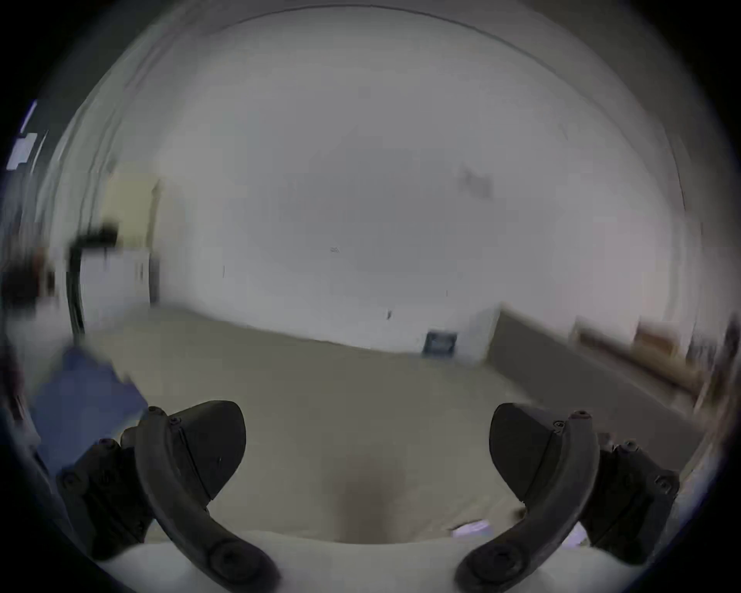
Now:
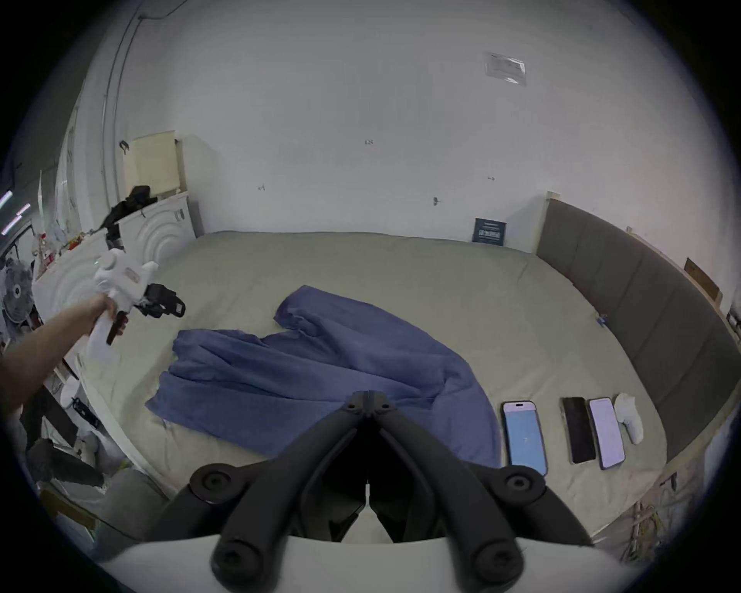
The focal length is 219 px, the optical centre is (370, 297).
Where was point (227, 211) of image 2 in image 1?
[186, 287]
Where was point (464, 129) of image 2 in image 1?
[424, 244]
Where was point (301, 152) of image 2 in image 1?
[266, 247]
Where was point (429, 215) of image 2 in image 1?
[382, 327]
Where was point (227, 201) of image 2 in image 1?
[187, 276]
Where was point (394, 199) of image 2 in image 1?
[349, 310]
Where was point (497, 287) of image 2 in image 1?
[445, 410]
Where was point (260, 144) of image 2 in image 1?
[229, 228]
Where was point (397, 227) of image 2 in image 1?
[350, 337]
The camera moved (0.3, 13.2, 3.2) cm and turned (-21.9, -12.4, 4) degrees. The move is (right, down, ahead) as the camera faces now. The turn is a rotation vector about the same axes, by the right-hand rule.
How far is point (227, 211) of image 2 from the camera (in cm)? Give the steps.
Match in image 1: (186, 287)
Lens distortion: too large to triangulate
Estimated depth ≈ 119.9 cm
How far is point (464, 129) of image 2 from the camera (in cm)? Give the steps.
Match in image 1: (424, 244)
Lens distortion: too large to triangulate
Estimated depth ≈ 77.6 cm
